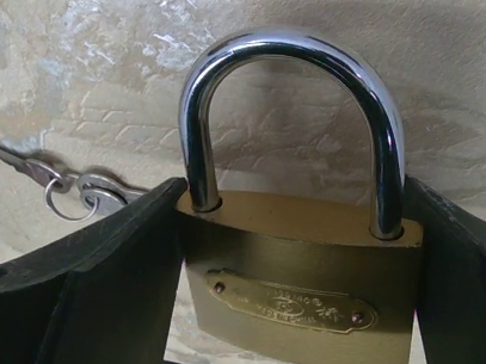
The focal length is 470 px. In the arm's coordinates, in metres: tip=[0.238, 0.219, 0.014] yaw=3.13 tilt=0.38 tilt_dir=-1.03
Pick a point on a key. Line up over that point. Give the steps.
Key: at (35, 170)
Where the gripper would land: (293, 189)
Gap right in the picture ≈ -0.101 m
Gap up in the picture ≈ -0.011 m, ignoring height (the point only appears above the landing spot because of the viewpoint)
Picture right, in the arm's axes = (cos(yaw), sin(yaw)) = (cos(3.13), sin(3.13)) = (-1.000, 0.012)
Picture up, in the arm's axes = (-sin(yaw), cos(yaw)) = (-0.012, -1.000)
Move = gap right · picture right + gap up · picture up = -0.101 · (-1.000, 0.012) + (-0.011) · (-0.012, -1.000) = (0.101, 0.010) m
New position = tip + move = (0.238, 0.219) + (0.101, 0.010) = (0.339, 0.229) m
Length of the move = √(0.101² + 0.010²) = 0.101 m
Already lined up (within 0.02 m)? 0.101 ≥ 0.02, so no
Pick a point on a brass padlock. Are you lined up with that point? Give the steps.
Brass padlock: at (301, 281)
Where the gripper would land: (293, 189)
Gap right in the picture ≈ 0.010 m
Gap up in the picture ≈ 0.001 m
Picture right, in the arm's axes = (cos(yaw), sin(yaw)) = (cos(3.13), sin(3.13)) = (-1.000, 0.012)
Picture up, in the arm's axes = (-sin(yaw), cos(yaw)) = (-0.012, -1.000)
Move = gap right · picture right + gap up · picture up = 0.010 · (-1.000, 0.012) + 0.001 · (-0.012, -1.000) = (-0.010, -0.001) m
New position = tip + move = (0.238, 0.219) + (-0.010, -0.001) = (0.228, 0.218) m
Length of the move = √((-0.010)² + (-0.001)²) = 0.010 m
Lined up (within 0.02 m)? 0.010 < 0.02, so yes
